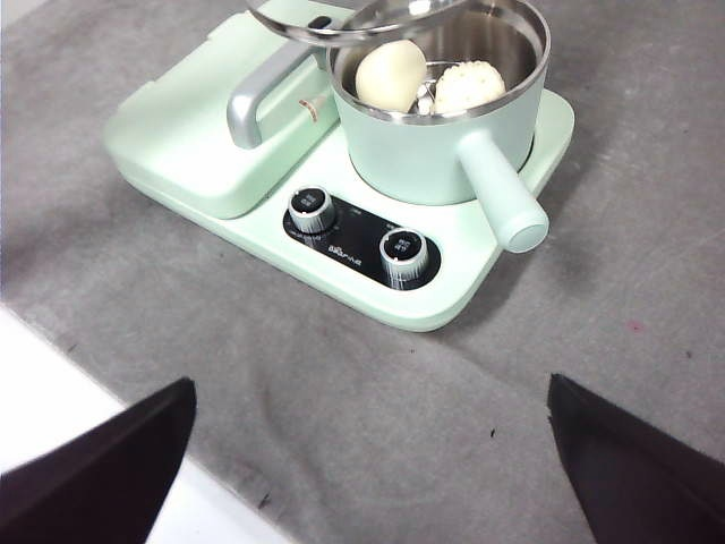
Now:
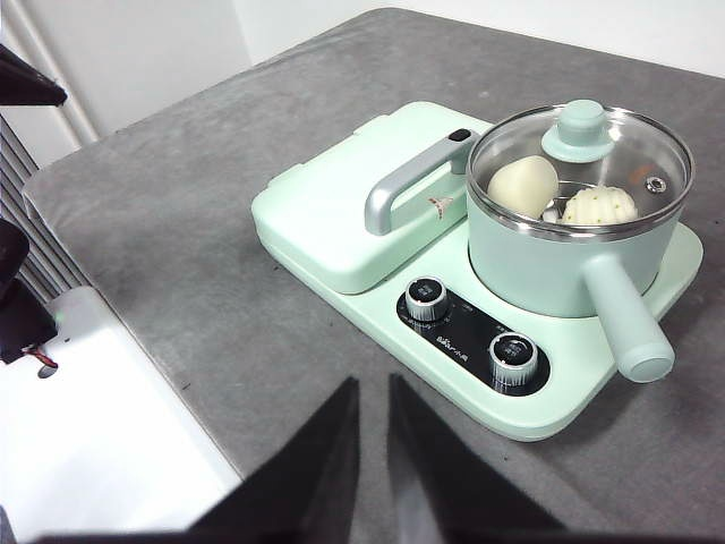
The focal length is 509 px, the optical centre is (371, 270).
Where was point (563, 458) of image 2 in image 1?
[465, 339]
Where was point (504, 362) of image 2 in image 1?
[396, 259]
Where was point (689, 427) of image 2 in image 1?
[574, 288]
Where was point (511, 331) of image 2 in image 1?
[399, 227]
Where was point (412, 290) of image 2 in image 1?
[295, 203]
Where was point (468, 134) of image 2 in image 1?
[328, 21]
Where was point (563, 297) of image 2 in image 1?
[443, 184]
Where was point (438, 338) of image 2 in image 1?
[330, 247]
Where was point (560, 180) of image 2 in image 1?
[428, 62]
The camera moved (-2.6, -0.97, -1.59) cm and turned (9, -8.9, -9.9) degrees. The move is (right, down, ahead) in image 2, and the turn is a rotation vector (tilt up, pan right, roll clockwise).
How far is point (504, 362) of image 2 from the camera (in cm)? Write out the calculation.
Same point in image 1: (396, 259)
Lens distortion: small
With the camera's turn undone = (396, 259) rotated by (-9, 8.9, 9.9) degrees = (471, 351)
Shift in x = 471 − 504 = -33 px
Pixels from centre = 471 − 371 = 100 px
Depth = (focal length × move right − pixels from centre × move ahead) / shift = (509 × (-2.6) − 100 × (-1.59)) / (-33) = (-1323.4 − (-159)) / (-33) = -1164.4 / (-33) = 35.3 cm
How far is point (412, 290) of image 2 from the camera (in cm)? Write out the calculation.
Same point in image 1: (295, 203)
Lens distortion: small
With the camera's turn undone = (295, 203) rotated by (-9, 8.9, 9.9) degrees = (380, 278)
Shift in x = 380 − 412 = -32 px
Pixels from centre = 380 − 371 = 9 px
Depth = (focal length × move right − pixels from centre × move ahead) / shift = (509 × (-2.6) − 9 × (-1.59)) / (-32) = (-1323.4 − (-14.31)) / (-32) = -1309.09 / (-32) = 40.9 cm
